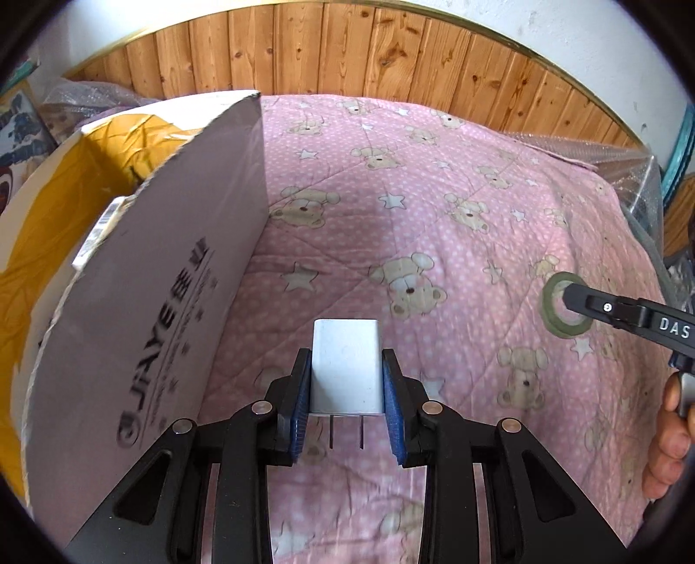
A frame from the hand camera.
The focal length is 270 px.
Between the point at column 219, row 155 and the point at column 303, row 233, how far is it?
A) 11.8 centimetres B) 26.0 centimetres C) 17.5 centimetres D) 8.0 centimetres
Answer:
A)
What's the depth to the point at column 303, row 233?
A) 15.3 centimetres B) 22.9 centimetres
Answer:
B)
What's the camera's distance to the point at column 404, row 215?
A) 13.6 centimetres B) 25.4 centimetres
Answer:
B)
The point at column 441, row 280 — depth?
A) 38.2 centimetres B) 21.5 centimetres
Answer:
B)
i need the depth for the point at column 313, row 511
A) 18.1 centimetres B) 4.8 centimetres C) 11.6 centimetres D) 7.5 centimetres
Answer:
C)
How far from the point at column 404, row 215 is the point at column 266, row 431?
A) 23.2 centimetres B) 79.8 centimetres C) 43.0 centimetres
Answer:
A)
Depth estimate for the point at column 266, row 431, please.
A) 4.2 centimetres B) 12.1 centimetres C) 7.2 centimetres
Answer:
C)
